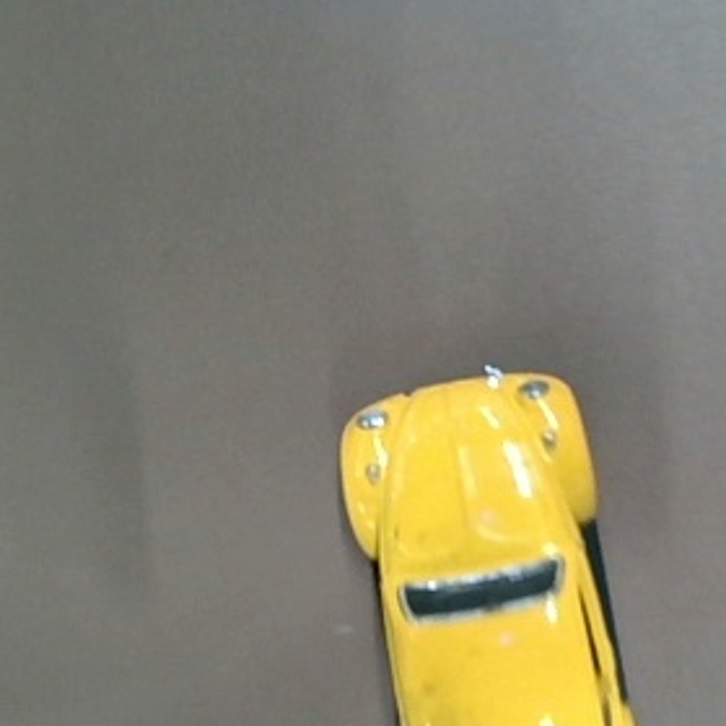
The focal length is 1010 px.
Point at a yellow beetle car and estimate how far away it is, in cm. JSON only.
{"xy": [465, 473], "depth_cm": 17.7}
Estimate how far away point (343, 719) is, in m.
0.212
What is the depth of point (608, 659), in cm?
18.0
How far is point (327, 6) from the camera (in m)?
0.204
